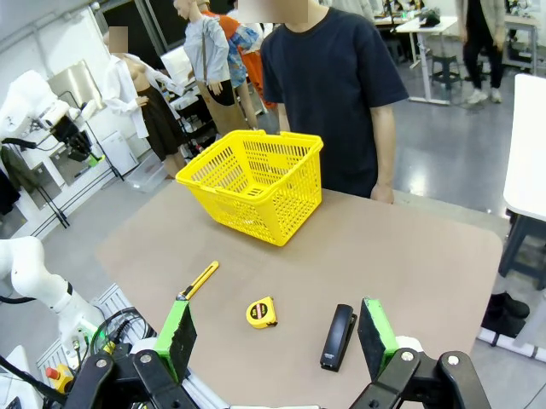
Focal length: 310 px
how far apart pixel (231, 122) and pixel (139, 43)
[feet]

Approximately 6 ft.

From where the camera stands, is pixel (139, 43) or pixel (133, 95) closer?

Pixel (133, 95).

Compare the depth of pixel (148, 267) and pixel (231, 122); which is closer to the camera?

Pixel (148, 267).

Camera-to-pixel (94, 95) range? [feet]

Approximately 11 ft.

Compute the norm of the vector from pixel (94, 95) to pixel (202, 69). [feet]

Approximately 8 ft.

Depth check: which is nearer the camera, pixel (202, 69) or pixel (105, 221)?

Pixel (202, 69).

